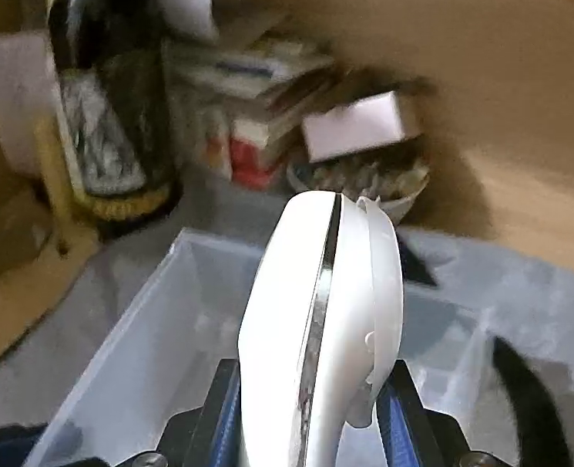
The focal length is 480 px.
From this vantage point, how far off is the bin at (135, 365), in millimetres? approx. 214 millimetres
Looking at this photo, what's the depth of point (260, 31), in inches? approx. 14.2 inches
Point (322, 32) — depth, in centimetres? approx. 37.8 centimetres
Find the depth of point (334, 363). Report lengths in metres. approx. 0.096 metres
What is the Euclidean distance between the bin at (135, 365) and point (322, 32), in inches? approx. 11.9 inches
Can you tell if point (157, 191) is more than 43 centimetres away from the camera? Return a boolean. false
